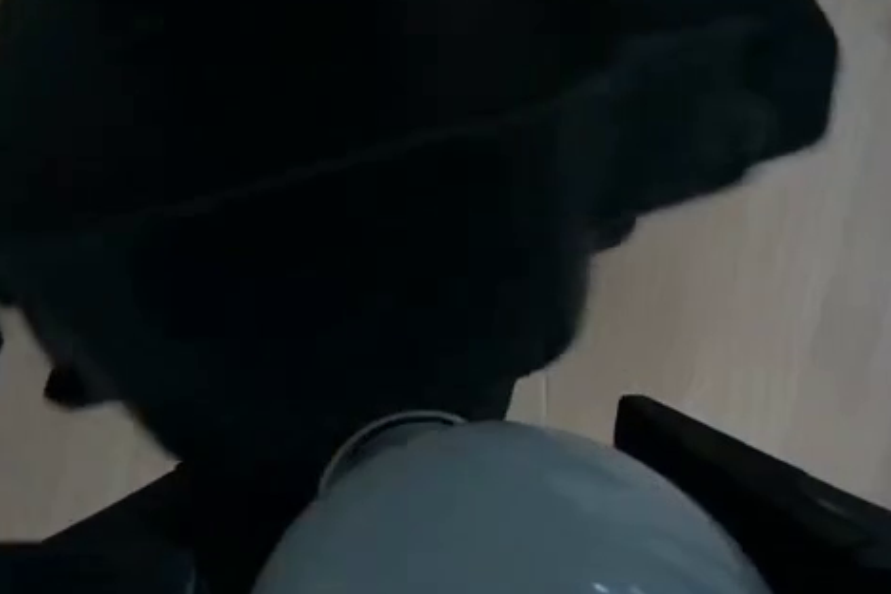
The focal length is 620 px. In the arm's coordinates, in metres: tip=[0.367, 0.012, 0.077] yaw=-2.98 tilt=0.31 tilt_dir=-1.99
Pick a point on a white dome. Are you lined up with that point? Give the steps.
White dome: at (513, 534)
Where the gripper would land: (470, 424)
Offset right in the picture: about -0.010 m (measured in the arm's xy plane; from this camera angle, the point appears right of the landing spot)
Offset up in the picture: about 0.004 m
Picture right, in the arm's axes = (cos(yaw), sin(yaw)) = (cos(-2.98), sin(-2.98)) = (-0.987, -0.161)
Picture up, in the arm's axes = (-sin(yaw), cos(yaw)) = (0.161, -0.987)
Move = offset right * picture right + offset up * picture up = -0.010 * (-0.987, -0.161) + 0.004 * (0.161, -0.987) = (0.011, -0.002) m
Target = tip + move = (0.367, 0.012) + (0.011, -0.002) = (0.378, 0.010) m
Distance to move = sqrt(0.011^2 + (-0.002)^2) = 0.011 m
Lined up (within 0.02 m)? 0.011 < 0.02, so yes
